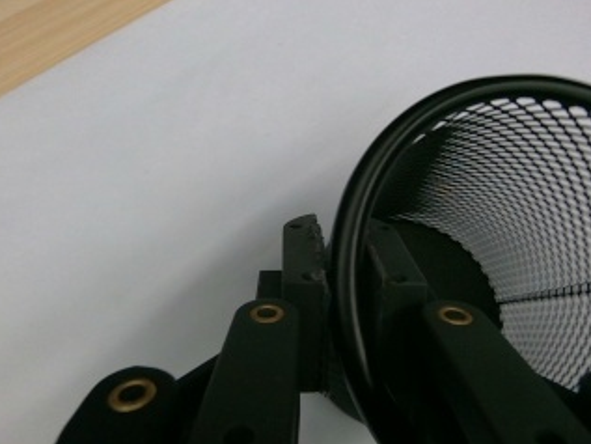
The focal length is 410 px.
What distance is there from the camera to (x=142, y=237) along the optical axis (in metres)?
0.186

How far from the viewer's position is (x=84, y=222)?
0.618ft

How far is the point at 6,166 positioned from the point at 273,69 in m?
0.142

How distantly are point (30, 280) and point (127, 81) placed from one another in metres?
0.111

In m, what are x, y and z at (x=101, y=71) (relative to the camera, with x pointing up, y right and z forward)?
(0.081, -0.104, 0.219)

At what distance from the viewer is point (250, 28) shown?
0.228m

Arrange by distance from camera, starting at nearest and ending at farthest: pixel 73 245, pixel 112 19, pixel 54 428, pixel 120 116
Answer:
pixel 54 428 → pixel 73 245 → pixel 120 116 → pixel 112 19

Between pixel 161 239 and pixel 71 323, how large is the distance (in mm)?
51

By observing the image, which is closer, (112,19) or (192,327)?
(192,327)

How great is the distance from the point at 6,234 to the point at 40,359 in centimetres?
6.1

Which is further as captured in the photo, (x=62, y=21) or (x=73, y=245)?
(x=62, y=21)

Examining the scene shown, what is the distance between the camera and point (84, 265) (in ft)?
0.595

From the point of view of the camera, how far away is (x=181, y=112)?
0.209 metres

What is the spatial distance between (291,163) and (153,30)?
11.5cm

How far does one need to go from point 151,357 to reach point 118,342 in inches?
0.63

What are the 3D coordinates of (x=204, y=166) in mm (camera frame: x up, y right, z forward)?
(27, -44, 198)

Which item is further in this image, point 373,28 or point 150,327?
point 373,28

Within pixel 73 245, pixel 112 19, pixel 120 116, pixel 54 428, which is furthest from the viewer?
pixel 112 19

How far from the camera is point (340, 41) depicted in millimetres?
224

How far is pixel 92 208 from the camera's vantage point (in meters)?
0.191

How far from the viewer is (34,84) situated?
0.216 meters

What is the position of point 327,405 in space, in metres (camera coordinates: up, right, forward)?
(-0.073, 0.013, 0.160)

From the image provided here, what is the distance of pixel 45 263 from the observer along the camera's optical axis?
0.596 feet
